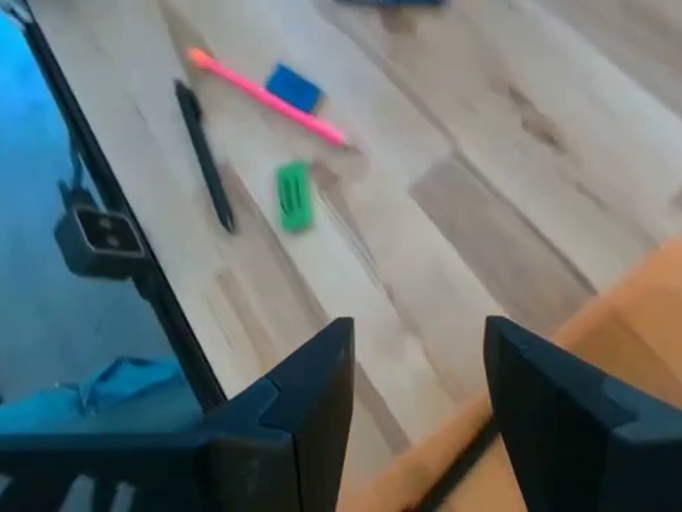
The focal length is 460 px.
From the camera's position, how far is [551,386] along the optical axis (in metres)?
0.070

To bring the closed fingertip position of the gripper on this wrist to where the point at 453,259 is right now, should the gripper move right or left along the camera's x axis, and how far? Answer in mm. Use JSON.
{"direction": "right", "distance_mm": 46}

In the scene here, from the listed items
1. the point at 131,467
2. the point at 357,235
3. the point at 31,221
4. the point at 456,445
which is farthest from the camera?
the point at 31,221

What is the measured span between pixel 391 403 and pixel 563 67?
0.217m

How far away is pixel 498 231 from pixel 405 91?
111mm

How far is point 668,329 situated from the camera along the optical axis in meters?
0.209

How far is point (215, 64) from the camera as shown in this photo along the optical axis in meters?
0.367

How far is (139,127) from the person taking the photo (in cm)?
40.3

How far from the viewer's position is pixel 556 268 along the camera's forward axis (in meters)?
0.237

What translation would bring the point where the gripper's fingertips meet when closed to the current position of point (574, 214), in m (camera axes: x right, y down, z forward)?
(0.106, -0.041, 0.129)

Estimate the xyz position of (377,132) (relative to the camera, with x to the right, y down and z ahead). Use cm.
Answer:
(2.4, -8.0, 29.9)

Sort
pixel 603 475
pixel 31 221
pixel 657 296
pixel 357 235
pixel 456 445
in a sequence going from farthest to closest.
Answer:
1. pixel 31 221
2. pixel 357 235
3. pixel 456 445
4. pixel 657 296
5. pixel 603 475

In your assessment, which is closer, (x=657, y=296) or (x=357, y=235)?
(x=657, y=296)

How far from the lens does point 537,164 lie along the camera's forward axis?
25.0 centimetres

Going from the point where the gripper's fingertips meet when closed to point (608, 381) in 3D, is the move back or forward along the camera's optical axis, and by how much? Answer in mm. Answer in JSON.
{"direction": "back", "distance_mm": 38}

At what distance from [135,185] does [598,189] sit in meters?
0.346

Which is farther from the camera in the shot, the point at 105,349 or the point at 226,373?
the point at 105,349

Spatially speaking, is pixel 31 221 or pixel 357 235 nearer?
pixel 357 235

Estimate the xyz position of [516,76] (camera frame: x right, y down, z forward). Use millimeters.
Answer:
(104, -107, 264)

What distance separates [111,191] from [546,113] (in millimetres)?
347

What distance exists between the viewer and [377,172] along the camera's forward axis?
0.967 ft

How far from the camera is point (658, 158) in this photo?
8.77 inches

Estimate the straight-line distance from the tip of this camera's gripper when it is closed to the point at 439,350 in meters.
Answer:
0.159

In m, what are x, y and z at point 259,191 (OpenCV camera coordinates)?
(-0.057, -0.046, 0.335)

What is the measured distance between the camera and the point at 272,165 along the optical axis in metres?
0.333

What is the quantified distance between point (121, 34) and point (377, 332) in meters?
0.368

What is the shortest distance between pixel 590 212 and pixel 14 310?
2175mm
